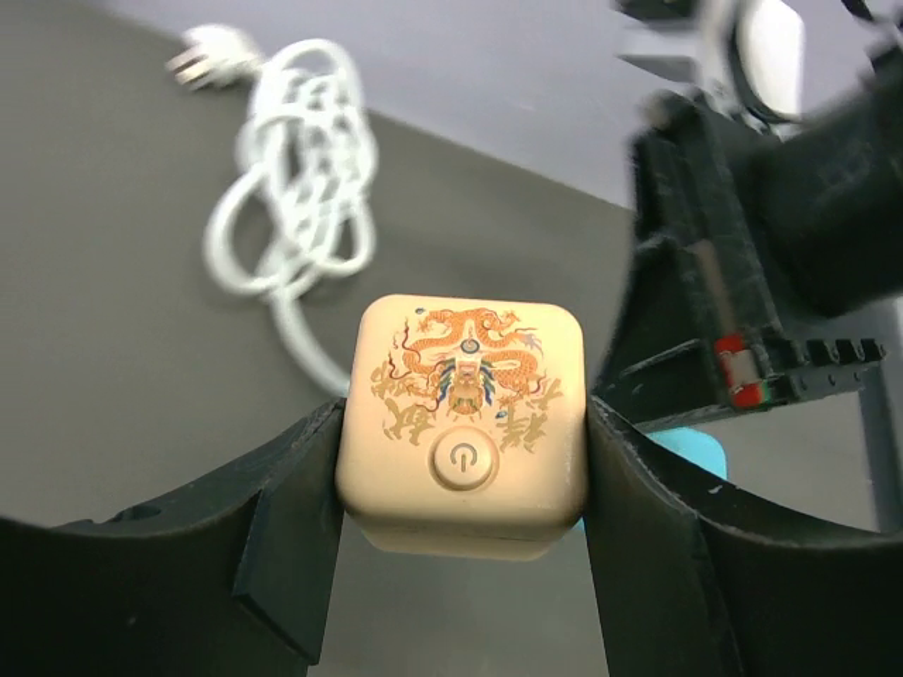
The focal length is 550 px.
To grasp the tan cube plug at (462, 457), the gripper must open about 0.052 m.
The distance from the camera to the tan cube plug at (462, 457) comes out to 0.113 m.
